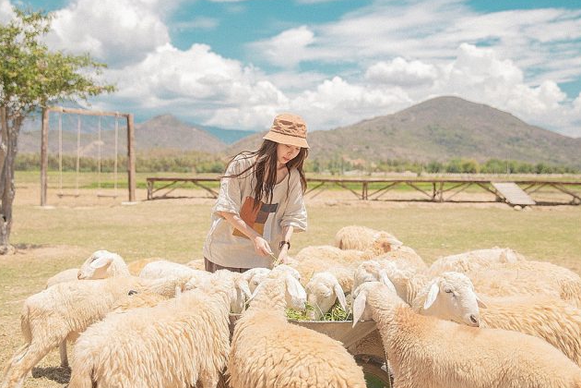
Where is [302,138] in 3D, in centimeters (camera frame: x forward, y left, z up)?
(467, -11, 53)

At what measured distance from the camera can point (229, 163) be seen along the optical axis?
194 inches

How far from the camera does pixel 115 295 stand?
523cm

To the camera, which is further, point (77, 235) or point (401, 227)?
point (401, 227)

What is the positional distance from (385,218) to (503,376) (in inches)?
847

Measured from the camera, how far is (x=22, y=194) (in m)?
32.8

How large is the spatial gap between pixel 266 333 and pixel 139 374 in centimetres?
98

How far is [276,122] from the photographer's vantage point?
186 inches

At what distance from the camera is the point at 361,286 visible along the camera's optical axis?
423cm

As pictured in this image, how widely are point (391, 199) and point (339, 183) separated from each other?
4.52m

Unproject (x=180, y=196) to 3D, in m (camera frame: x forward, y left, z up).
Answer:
(33.84, 7.62, -0.17)

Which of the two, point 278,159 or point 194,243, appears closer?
point 278,159

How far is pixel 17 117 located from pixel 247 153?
10921 millimetres

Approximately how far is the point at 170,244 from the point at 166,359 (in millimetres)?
11640

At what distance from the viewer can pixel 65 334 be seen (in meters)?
4.91

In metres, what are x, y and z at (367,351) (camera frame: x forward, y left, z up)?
(4.44, -0.70, -1.43)

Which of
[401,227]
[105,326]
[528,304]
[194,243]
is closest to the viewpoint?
[105,326]

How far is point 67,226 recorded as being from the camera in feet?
62.6

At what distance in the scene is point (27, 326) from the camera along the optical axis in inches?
194

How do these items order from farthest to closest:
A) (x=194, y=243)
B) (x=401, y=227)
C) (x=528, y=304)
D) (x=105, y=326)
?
(x=401, y=227)
(x=194, y=243)
(x=528, y=304)
(x=105, y=326)

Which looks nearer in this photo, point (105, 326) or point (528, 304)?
point (105, 326)

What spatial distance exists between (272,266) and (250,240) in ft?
1.22

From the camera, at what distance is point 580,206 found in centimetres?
3210
